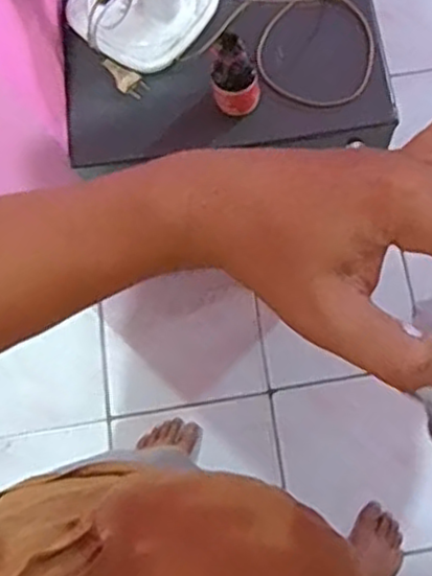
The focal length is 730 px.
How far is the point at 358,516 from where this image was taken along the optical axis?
135.9 cm

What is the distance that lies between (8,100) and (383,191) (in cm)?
60.2

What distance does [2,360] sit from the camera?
146.8 cm

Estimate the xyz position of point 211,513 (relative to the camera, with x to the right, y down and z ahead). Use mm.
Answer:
(-1, 121, 434)

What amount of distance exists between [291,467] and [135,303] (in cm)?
41.9

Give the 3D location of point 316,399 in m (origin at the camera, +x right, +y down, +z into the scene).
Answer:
(0.190, 0.200, 1.411)

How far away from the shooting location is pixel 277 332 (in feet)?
4.681

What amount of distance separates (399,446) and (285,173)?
117.7cm

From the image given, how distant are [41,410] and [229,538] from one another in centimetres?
109.9

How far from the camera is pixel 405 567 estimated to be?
133.7 cm

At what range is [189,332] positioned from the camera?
4.728 ft

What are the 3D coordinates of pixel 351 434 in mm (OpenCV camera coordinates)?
(252, 259, 1392)

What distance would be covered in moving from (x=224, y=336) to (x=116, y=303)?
219 millimetres

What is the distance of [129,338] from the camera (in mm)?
1447

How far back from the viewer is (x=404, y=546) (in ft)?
4.407

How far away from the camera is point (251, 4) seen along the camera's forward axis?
0.879 metres

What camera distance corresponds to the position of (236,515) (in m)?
0.437
